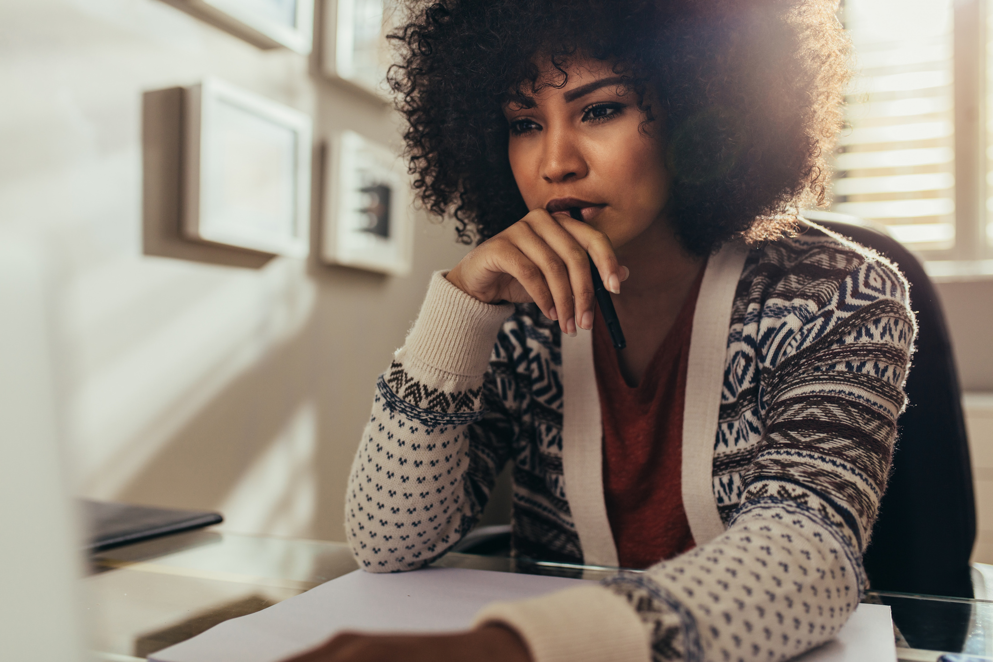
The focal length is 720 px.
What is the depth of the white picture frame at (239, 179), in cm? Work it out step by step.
Endpoints: (246, 91), (246, 248)
Actual size ≈ 27.4 cm
Apparent size = 248 − 91 = 157 px
Depth = focal length × actual size ÷ apparent size = 720 × 27.4 ÷ 157 = 125.7 cm
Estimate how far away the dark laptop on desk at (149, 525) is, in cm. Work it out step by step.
Endpoints: (83, 520), (222, 520)
Actual size ≈ 15.6 cm
Apparent size = 222 − 83 = 139 px
Depth = focal length × actual size ÷ apparent size = 720 × 15.6 ÷ 139 = 80.8 cm
